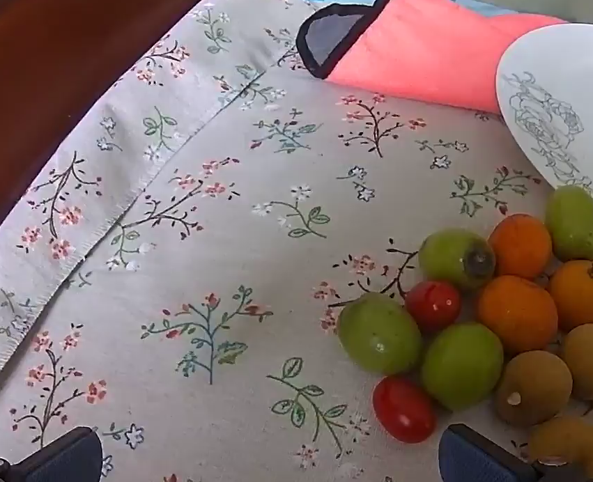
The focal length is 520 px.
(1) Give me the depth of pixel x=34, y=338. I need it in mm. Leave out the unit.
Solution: 232
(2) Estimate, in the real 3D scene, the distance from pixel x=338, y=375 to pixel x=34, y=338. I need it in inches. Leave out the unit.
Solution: 6
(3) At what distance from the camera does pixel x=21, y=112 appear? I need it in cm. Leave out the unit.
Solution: 25
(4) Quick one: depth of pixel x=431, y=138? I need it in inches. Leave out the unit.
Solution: 11
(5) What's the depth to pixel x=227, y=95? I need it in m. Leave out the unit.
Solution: 0.33
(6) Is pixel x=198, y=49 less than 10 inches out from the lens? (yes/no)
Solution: no
